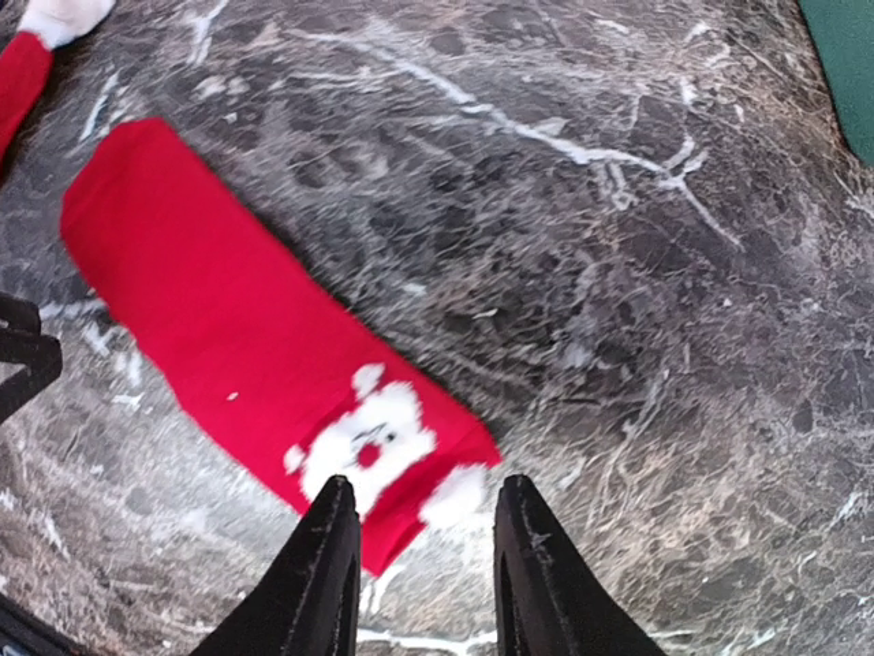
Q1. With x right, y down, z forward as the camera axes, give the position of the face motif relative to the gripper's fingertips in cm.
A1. (-1.9, 1.3, 9.5)

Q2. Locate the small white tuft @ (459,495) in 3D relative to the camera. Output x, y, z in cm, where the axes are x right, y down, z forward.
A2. (1.4, 6.6, 17.7)

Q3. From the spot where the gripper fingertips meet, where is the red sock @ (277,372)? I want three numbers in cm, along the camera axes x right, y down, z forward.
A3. (-5.8, -1.3, 9.7)

